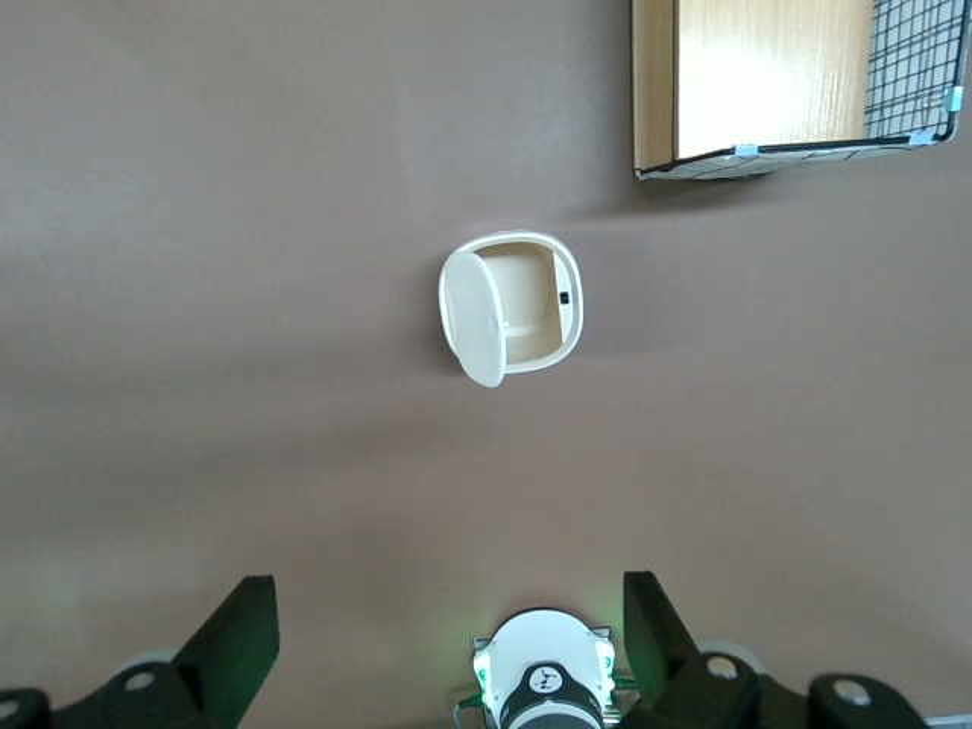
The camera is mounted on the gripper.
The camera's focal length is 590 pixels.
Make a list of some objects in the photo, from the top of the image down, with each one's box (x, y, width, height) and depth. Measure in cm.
black wire basket: [635, 0, 337, 179], 42.3 cm
white plastic container: [439, 231, 144, 156], 62.6 cm

